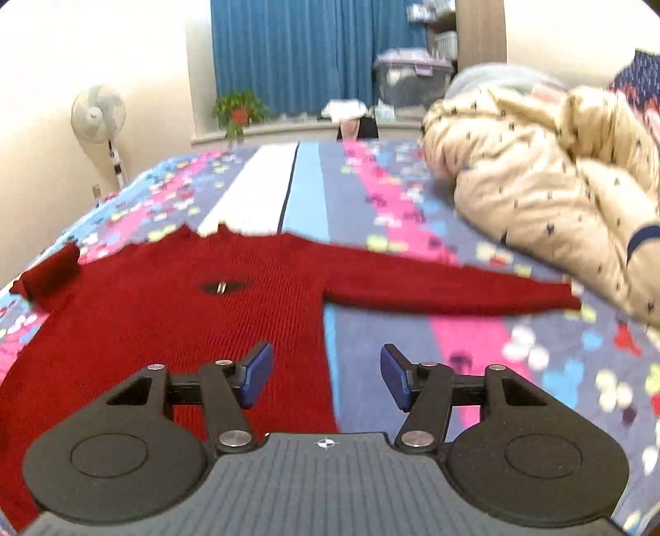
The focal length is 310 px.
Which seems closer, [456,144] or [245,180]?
[456,144]

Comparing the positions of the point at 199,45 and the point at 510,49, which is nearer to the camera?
the point at 510,49

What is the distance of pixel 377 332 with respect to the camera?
379 millimetres

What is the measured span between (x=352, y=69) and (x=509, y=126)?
6.894 feet

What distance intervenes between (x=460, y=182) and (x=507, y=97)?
242 millimetres

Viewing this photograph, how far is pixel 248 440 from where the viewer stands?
5.7 cm

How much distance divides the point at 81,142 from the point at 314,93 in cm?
185.7

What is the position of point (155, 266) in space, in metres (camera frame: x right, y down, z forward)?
(-0.309, -0.019, 0.501)

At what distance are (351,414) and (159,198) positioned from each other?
0.94 m

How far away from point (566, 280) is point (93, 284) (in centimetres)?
88.1

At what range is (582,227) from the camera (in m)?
0.41

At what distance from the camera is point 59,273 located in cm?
45.7

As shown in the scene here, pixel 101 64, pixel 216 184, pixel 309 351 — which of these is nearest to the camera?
pixel 309 351

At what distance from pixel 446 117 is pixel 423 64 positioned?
4.873 feet

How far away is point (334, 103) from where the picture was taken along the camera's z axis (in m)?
2.03

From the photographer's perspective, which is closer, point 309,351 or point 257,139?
point 309,351

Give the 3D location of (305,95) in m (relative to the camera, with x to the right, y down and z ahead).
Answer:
(-0.171, -1.503, 2.265)

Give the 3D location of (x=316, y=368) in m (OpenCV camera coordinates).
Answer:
(-0.010, 0.097, 0.317)

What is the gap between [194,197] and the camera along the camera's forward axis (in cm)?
87.1

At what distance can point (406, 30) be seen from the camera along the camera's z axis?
195.2 cm

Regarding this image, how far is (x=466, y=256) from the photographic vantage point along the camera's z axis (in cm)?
53.8

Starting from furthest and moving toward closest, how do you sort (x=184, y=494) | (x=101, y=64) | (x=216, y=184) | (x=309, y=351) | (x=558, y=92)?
(x=101, y=64) → (x=216, y=184) → (x=558, y=92) → (x=309, y=351) → (x=184, y=494)

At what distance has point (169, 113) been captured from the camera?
1.73m
